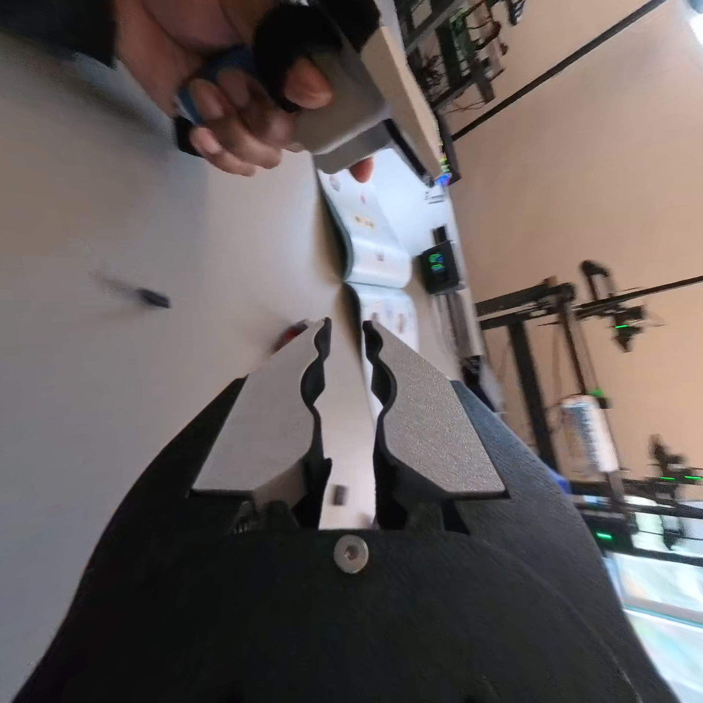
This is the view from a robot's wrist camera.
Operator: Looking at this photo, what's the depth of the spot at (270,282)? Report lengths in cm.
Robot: 24.8 centimeters.
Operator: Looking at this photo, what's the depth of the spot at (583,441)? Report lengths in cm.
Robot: 121.9 centimeters.
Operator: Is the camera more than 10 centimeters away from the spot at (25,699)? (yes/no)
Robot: No.
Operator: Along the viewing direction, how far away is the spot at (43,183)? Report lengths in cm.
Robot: 14.9 centimeters.
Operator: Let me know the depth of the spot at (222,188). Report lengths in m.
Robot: 0.230 meters.
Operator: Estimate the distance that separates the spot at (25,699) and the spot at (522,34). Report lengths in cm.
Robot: 392.6 centimeters.
